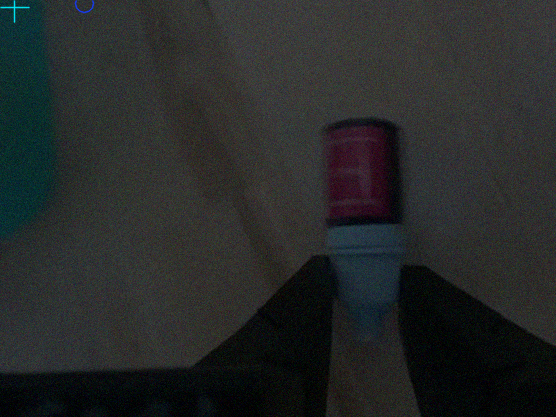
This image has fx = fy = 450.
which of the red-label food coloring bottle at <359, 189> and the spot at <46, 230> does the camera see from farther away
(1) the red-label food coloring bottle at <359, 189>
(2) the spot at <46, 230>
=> 2
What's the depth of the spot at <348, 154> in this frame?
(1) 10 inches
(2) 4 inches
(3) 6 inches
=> 2
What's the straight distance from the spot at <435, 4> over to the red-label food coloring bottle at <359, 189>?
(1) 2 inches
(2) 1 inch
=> 1
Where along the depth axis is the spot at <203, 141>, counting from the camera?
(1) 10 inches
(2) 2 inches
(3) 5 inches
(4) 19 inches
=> 3
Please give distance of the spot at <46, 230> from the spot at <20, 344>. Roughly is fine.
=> 1 inch
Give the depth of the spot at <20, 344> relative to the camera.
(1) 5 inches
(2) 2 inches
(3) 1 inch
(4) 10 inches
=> 1
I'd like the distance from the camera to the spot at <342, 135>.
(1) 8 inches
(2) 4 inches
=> 2
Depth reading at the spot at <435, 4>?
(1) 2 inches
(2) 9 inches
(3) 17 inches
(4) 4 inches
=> 4
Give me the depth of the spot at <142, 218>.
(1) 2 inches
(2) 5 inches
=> 2
